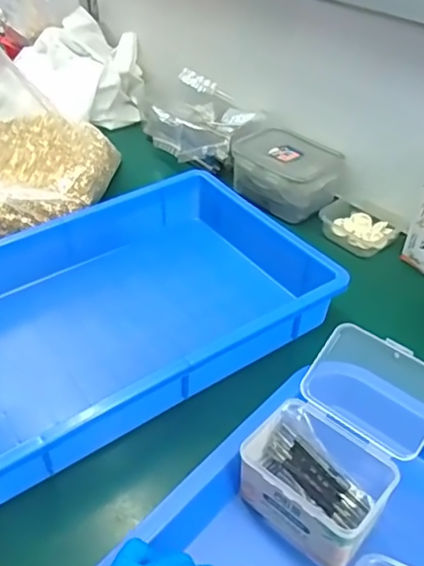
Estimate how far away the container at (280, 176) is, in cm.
69.5
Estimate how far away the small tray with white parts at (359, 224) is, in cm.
64.9
